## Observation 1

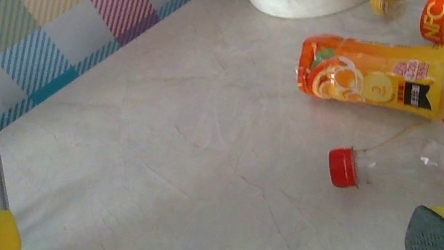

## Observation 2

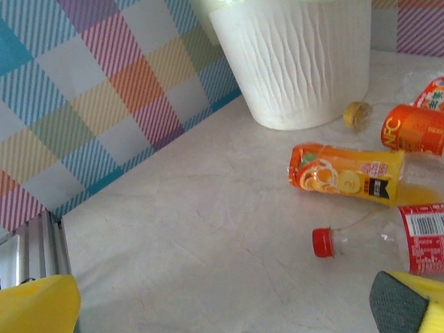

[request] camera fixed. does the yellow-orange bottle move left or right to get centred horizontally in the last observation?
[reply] Left
